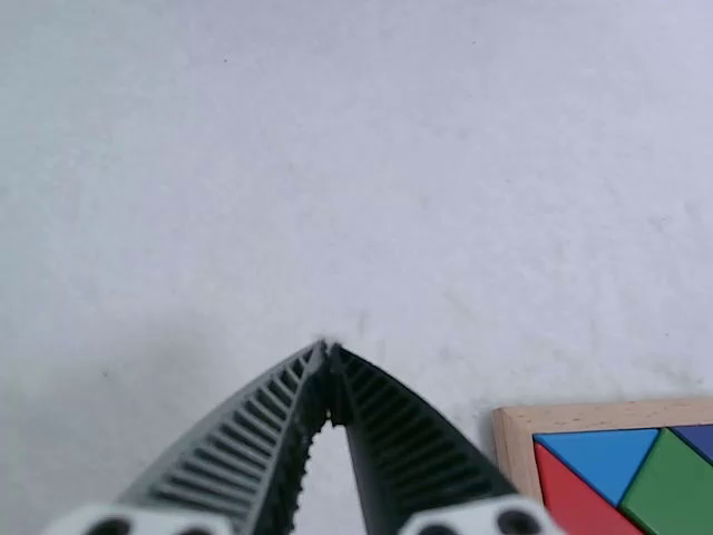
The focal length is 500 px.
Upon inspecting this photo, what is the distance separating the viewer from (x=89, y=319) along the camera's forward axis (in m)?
0.18

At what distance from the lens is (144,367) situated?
0.572ft

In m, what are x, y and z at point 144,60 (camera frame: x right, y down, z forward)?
(-0.096, -0.095, 0.230)

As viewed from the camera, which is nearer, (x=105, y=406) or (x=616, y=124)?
(x=105, y=406)

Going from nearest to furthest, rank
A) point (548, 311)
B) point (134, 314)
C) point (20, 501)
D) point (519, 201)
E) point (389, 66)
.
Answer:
point (20, 501) → point (134, 314) → point (548, 311) → point (519, 201) → point (389, 66)

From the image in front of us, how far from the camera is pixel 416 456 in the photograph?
3.44 inches

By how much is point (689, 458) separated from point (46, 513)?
21.1 cm

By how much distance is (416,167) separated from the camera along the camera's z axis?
22.3cm

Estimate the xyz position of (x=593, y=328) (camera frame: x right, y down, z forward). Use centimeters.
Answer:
(9.4, 2.3, 20.1)

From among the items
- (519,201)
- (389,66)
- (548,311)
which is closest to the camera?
(548,311)

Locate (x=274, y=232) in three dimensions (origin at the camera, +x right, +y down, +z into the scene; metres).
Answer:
(-0.033, -0.015, 0.202)

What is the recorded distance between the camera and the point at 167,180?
0.21 metres

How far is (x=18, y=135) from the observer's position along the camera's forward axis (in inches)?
8.11

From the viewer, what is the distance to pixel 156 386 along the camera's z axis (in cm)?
17.2

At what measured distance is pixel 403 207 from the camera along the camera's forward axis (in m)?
0.21

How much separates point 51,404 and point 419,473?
138mm

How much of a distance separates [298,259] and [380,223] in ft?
0.12

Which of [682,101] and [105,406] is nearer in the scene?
[105,406]

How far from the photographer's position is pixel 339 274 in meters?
0.20

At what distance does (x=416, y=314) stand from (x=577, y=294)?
6.9 centimetres

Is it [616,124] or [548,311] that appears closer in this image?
[548,311]

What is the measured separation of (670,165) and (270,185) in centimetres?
18.9

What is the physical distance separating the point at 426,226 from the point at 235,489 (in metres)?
0.15
